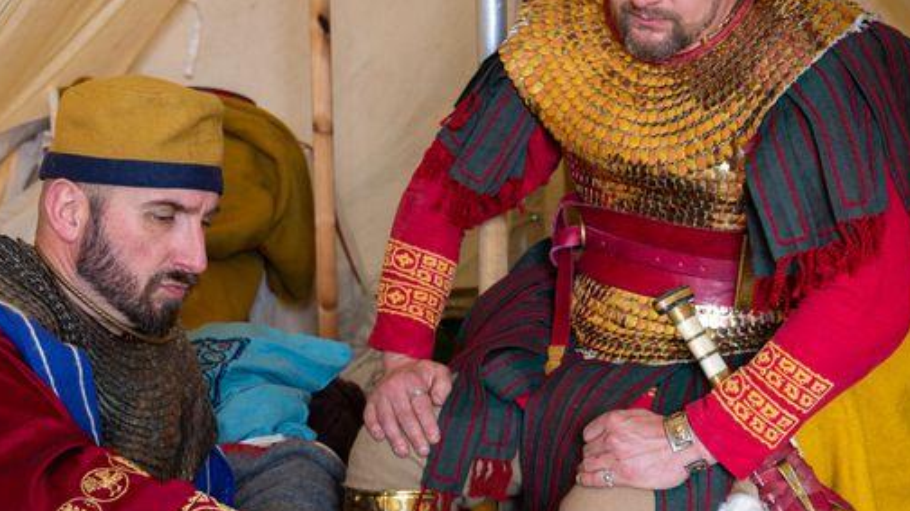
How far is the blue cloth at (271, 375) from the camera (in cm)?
246.9
